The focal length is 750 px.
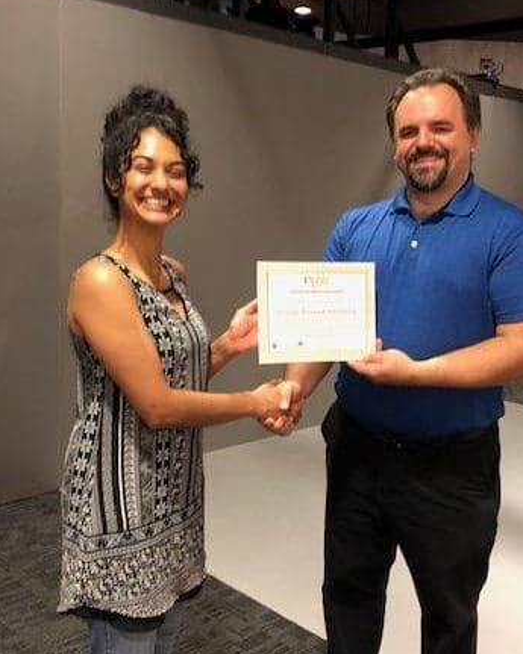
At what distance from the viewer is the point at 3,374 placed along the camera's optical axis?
9.94ft

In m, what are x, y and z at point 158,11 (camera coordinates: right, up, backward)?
(-0.44, 1.36, -3.24)

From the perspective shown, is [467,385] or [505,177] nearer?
[467,385]

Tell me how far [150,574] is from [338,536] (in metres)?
0.63

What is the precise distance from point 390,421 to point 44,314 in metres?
1.90

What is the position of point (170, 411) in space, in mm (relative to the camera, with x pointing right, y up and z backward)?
(-150, -139, -1233)

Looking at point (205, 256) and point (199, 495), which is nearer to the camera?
point (199, 495)

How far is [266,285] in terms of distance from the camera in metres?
1.51

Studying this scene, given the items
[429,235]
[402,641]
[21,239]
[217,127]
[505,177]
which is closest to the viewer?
[429,235]

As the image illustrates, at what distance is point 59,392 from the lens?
10.5ft

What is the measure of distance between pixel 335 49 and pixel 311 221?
0.91 m

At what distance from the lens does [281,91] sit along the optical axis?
3797 mm

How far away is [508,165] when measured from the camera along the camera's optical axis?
5634mm

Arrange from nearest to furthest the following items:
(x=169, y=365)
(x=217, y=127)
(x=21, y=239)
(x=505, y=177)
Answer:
1. (x=169, y=365)
2. (x=21, y=239)
3. (x=217, y=127)
4. (x=505, y=177)

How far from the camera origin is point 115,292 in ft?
3.96

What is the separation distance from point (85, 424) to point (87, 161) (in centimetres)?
204

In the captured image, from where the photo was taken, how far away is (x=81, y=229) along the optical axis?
3138mm

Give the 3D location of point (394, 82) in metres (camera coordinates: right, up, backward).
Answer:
(0.77, 1.41, -4.37)

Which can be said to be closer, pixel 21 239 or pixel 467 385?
pixel 467 385

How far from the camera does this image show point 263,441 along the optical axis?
4.16 metres

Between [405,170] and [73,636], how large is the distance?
165cm

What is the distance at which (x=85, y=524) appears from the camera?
4.20 ft

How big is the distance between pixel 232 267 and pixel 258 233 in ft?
0.77
